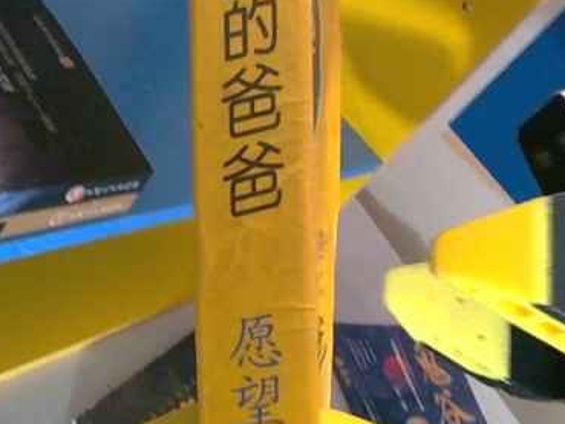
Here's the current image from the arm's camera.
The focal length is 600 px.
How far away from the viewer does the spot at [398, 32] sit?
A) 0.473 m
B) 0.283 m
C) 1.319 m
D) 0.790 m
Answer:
A
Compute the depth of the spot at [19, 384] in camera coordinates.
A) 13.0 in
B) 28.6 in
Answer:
A
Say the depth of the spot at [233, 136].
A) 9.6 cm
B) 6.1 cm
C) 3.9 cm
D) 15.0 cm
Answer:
B
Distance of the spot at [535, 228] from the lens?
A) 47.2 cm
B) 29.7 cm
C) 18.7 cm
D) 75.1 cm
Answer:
C
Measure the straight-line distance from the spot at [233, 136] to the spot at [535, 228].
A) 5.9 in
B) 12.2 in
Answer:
A
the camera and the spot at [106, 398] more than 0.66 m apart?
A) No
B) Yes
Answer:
A
